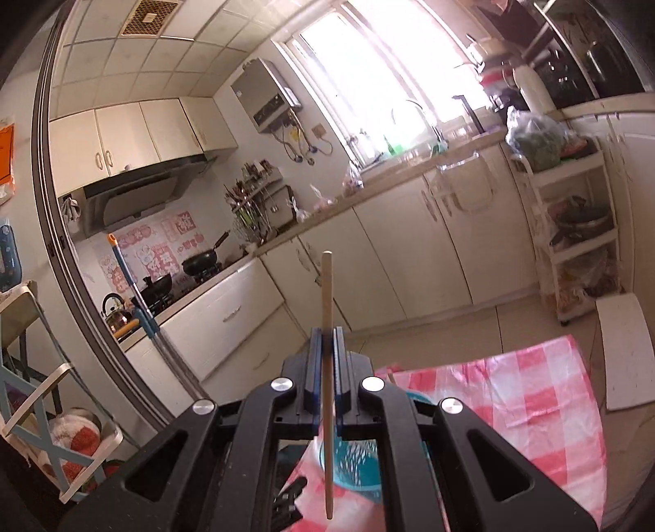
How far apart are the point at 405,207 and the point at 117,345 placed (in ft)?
3.649

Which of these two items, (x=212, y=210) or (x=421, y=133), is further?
(x=212, y=210)

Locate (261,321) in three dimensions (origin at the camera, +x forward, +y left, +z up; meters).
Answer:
(1.431, 0.386, -0.280)

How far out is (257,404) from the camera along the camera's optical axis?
6.9cm

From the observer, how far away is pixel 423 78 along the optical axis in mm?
1149

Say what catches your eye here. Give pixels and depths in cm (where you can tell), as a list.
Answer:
- holder (360, 463): 24.9 cm
- single wooden chopstick (326, 295)
- white rack (573, 229)

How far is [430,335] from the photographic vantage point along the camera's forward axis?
1188mm

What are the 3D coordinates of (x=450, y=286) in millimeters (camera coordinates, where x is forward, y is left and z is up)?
(1102, -590, -60)

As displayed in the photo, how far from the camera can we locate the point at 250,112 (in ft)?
4.903

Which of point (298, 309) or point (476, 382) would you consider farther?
point (298, 309)

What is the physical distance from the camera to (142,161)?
1.149m

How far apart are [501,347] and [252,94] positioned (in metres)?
2.118

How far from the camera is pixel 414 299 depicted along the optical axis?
1.228 metres

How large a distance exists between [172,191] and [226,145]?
0.581m

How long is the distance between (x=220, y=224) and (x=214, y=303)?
1.050 metres

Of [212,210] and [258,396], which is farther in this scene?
[212,210]

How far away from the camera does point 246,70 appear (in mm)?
1329

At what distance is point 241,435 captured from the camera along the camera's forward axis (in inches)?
2.18
